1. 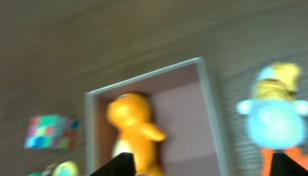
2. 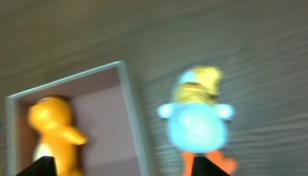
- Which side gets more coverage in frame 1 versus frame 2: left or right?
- left
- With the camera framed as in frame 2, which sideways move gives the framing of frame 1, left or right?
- left
